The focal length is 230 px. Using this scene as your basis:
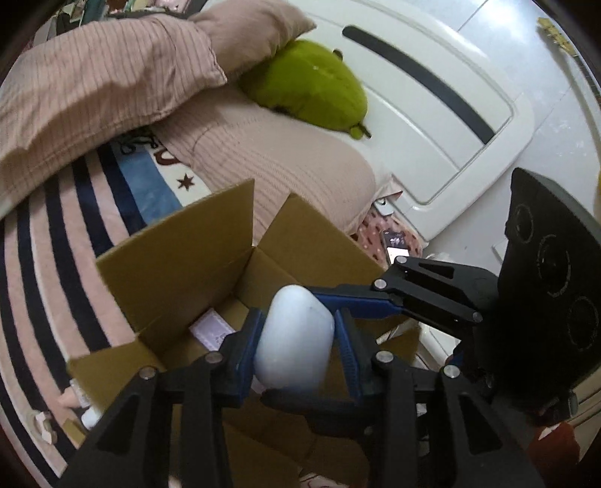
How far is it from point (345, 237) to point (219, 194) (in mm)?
97

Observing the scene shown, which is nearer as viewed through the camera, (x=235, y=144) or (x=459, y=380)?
(x=459, y=380)

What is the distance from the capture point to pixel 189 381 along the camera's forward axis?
0.201ft

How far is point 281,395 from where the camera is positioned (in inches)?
3.16

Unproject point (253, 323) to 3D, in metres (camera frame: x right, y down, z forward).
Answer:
(-0.021, 0.032, 0.100)

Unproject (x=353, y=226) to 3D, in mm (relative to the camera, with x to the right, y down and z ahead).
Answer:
(102, -52, 426)

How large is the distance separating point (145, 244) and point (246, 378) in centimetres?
9.4

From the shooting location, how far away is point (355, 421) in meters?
0.072

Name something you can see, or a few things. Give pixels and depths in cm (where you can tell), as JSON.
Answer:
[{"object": "striped bedspread", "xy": [56, 233]}, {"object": "white headboard", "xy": [432, 113], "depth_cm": 44.9}, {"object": "white earbud case", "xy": [295, 340], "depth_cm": 9.2}, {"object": "open cardboard box", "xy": [169, 263], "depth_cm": 13.7}, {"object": "green plush", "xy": [312, 86], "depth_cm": 41.9}]

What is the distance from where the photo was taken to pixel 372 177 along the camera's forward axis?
1.542 ft

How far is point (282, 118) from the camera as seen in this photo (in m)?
0.485

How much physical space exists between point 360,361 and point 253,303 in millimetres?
210

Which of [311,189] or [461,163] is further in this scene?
[461,163]

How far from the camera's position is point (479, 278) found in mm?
117

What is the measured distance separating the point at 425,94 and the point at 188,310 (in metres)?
0.693

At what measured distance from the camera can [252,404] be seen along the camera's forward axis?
0.723 feet

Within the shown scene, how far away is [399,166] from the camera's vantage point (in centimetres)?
56.4

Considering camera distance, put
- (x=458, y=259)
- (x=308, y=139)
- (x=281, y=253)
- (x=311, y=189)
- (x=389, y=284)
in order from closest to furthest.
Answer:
(x=389, y=284), (x=281, y=253), (x=311, y=189), (x=308, y=139), (x=458, y=259)
